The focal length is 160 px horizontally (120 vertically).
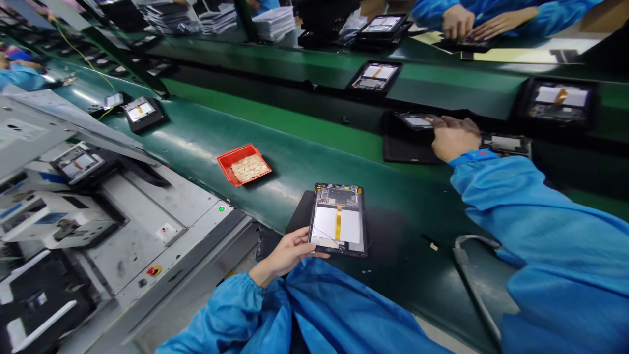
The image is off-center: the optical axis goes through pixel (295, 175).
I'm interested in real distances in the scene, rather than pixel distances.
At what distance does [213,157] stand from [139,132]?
0.462m

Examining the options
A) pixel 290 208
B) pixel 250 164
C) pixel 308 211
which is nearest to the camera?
pixel 308 211

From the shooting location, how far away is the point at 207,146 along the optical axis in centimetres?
59.9

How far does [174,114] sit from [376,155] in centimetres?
89.4

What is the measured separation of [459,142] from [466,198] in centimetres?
14.9

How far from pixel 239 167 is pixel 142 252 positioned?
0.474 m

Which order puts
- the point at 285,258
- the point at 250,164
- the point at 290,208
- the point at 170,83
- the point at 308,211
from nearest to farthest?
1. the point at 285,258
2. the point at 308,211
3. the point at 290,208
4. the point at 250,164
5. the point at 170,83

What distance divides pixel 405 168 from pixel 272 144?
0.417m

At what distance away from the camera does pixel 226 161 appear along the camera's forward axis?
51.7cm

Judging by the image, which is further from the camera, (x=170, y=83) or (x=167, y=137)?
(x=170, y=83)

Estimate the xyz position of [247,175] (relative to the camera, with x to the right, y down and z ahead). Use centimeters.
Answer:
(-15.1, 0.0, 49.1)

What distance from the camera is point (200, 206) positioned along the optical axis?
53.5cm

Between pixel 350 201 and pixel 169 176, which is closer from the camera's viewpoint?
pixel 350 201

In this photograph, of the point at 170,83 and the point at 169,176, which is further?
the point at 170,83

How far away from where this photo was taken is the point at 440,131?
0.336m

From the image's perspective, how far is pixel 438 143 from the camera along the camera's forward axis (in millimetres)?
343

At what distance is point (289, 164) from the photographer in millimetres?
490

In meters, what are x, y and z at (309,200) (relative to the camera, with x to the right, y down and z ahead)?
(0.038, 0.083, 0.401)

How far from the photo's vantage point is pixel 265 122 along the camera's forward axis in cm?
59.0

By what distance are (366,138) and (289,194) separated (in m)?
0.336

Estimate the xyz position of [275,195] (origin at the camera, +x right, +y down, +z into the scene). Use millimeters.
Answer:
(-56, 76, 457)

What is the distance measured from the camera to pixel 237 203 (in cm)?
47.4

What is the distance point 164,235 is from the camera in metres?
0.487
